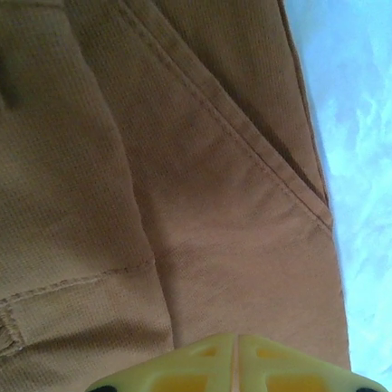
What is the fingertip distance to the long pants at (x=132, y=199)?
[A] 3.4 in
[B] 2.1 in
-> B
